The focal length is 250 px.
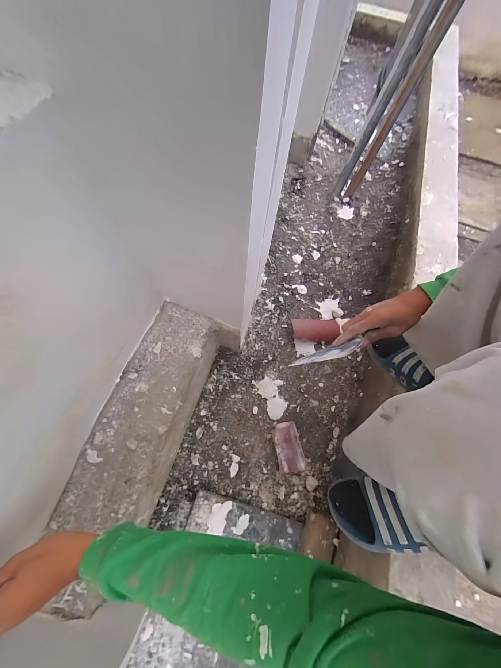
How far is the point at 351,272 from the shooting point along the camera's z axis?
0.874 meters

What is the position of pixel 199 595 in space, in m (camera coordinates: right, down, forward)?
(-0.055, 0.281, 0.267)

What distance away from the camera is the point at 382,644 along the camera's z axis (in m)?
0.173

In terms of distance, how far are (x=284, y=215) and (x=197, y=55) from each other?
78.4cm

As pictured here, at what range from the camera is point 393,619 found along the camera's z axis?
0.597 ft

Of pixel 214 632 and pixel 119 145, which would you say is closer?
pixel 214 632

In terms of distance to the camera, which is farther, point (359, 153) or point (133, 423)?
point (359, 153)

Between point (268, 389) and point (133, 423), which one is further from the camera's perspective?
point (268, 389)

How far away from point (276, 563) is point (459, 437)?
23.9cm

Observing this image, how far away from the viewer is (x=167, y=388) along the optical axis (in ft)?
1.779

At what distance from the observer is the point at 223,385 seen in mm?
765

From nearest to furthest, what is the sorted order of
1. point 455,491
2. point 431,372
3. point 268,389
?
point 455,491, point 431,372, point 268,389

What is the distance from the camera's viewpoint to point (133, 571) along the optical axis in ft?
0.952

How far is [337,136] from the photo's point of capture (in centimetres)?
100.7

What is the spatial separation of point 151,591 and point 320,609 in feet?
0.635

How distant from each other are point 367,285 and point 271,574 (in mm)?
811

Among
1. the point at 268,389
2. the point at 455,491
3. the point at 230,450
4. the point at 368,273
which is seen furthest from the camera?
the point at 368,273

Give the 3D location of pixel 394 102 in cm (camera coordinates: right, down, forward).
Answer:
(39.1, -63.1, 67.6)

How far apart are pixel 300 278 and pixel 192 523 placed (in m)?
0.766

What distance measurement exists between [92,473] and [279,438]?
1.479ft

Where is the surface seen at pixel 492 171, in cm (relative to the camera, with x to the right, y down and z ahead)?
(171.5, -115.6, 176.2)

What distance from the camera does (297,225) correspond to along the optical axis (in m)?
0.931

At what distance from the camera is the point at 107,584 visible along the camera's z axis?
0.294 meters
